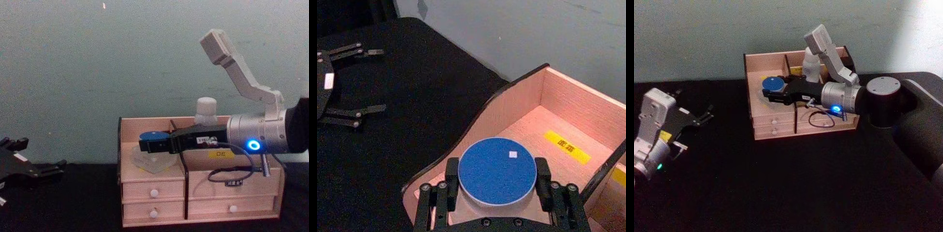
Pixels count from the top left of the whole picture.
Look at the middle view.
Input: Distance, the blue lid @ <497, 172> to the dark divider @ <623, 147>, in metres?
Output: roughly 0.108 m
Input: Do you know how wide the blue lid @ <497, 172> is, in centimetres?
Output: roughly 4.6 cm
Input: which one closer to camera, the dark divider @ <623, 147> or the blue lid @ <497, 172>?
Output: the blue lid
